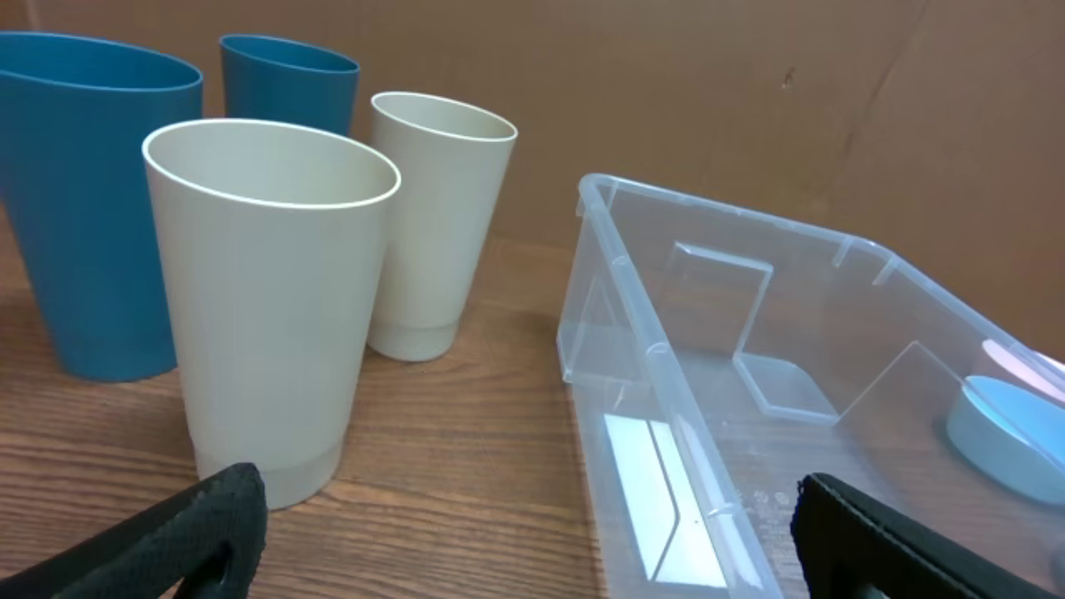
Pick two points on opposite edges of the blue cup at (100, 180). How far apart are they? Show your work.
Actual size ≈ 18.0 cm
Opposite edges: (100, 40), (100, 380)
Size in the image = 380 − 40 = 340 px
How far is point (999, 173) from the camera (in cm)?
61.0
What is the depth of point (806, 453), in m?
0.41
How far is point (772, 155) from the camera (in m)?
0.59
